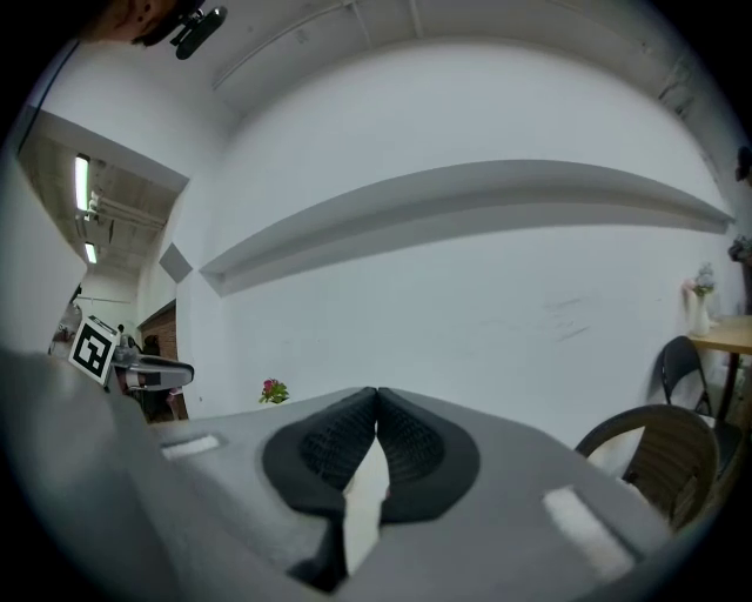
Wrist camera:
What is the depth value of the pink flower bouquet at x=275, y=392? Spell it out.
five hundred ninety-one millimetres
